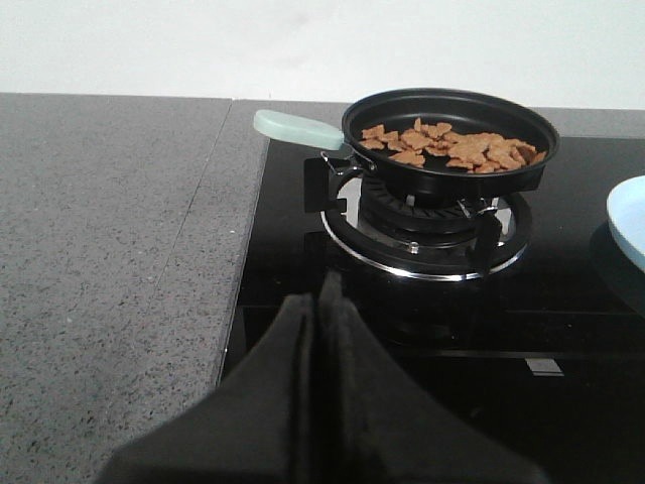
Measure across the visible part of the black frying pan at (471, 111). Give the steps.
Real size ≈ 21.4 cm
Opposite edges: (256, 128), (556, 151)
Size in pixels = √((556 - 256)² + (151 - 128)²) = 301 px
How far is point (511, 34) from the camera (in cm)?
61.7
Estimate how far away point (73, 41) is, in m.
0.619
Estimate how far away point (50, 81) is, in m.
0.648
